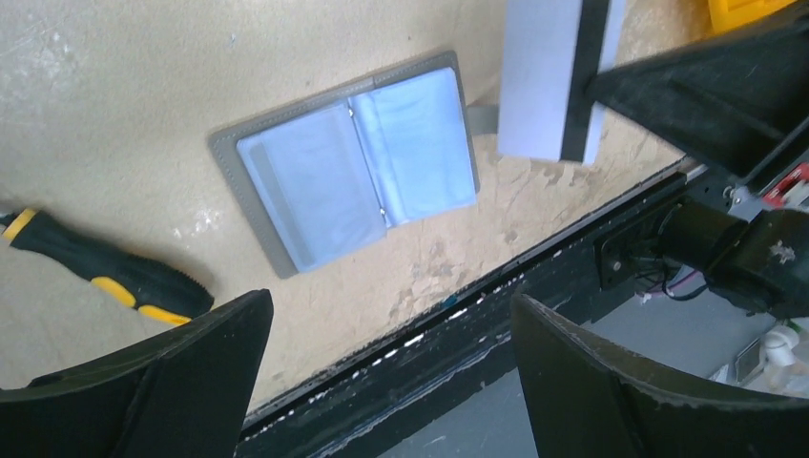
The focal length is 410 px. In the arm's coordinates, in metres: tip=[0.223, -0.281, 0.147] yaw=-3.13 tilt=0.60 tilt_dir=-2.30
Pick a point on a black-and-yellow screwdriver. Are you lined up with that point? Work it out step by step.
Black-and-yellow screwdriver: at (153, 288)
Going straight down, the gripper lands at: (311, 197)
Offset right in the image ≈ -0.091 m
Offset up in the image ≈ -0.037 m
Image right, in the arm's axes = (cos(yaw), sin(yaw)) = (cos(-3.13), sin(-3.13)) = (-1.000, -0.012)
Image up, in the arm's axes = (-sin(yaw), cos(yaw)) = (0.012, -1.000)
Move = offset right * image right + offset up * image up = -0.091 * (-1.000, -0.012) + (-0.037) * (0.012, -1.000) = (0.091, 0.038) m
Goal = tip + move = (0.223, -0.281) + (0.091, 0.038) = (0.314, -0.243) m
Length of the move = sqrt(0.091^2 + 0.038^2) = 0.099 m
Lined up (within 0.02 m)? 0.099 >= 0.02, so no
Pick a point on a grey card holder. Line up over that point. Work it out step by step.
Grey card holder: at (349, 164)
Going straight down, the gripper lands at: (311, 197)
Offset right in the image ≈ 0.025 m
Offset up in the image ≈ 0.017 m
Image right, in the arm's axes = (cos(yaw), sin(yaw)) = (cos(-3.13), sin(-3.13)) = (-1.000, -0.012)
Image up, in the arm's axes = (-sin(yaw), cos(yaw)) = (0.012, -1.000)
Move = offset right * image right + offset up * image up = 0.025 * (-1.000, -0.012) + 0.017 * (0.012, -1.000) = (-0.025, -0.017) m
Goal = tip + move = (0.223, -0.281) + (-0.025, -0.017) = (0.198, -0.298) m
Length of the move = sqrt((-0.025)^2 + (-0.017)^2) = 0.030 m
Lined up before the move (within 0.02 m)? 0.030 >= 0.02, so no
